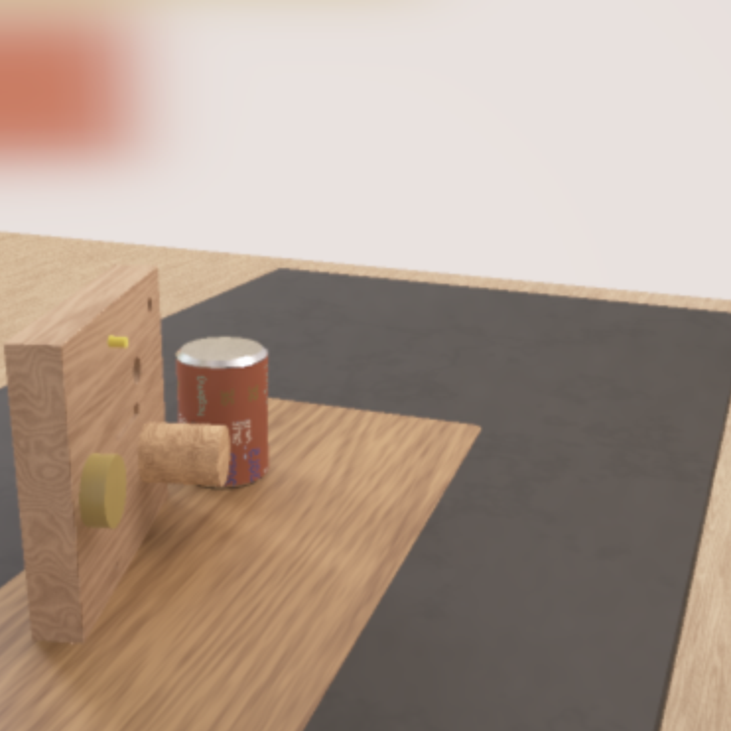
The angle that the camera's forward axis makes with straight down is 72°.
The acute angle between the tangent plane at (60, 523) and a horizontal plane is 90°.
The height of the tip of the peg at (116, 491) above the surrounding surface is 16 mm.
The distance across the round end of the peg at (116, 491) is 45 mm.
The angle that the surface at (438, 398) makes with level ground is 0°.
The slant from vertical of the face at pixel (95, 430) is 0°.
